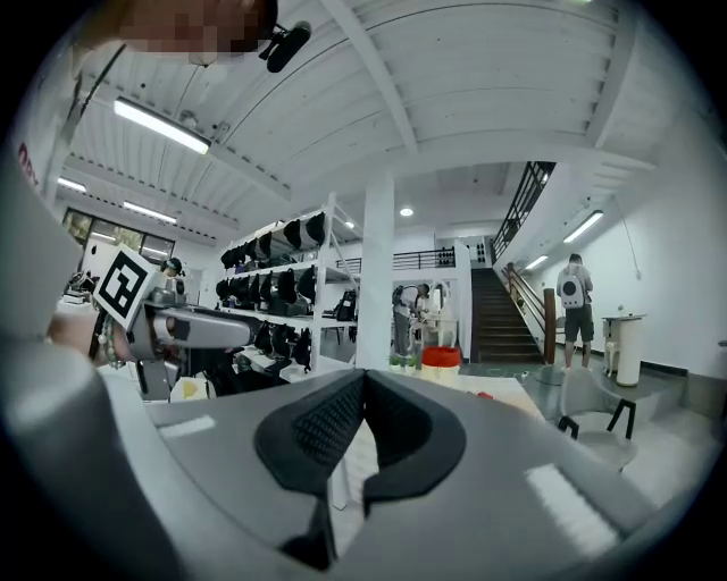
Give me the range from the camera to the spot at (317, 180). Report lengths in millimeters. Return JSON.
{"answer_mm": 2113}
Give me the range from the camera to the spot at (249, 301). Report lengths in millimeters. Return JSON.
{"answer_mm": 1430}
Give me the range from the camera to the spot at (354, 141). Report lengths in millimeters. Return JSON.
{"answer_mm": 1521}
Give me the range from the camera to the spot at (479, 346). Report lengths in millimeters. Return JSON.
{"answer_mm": 2799}
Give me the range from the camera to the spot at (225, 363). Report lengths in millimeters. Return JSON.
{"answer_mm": 830}
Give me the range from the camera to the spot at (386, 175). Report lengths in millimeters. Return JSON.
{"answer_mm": 1601}
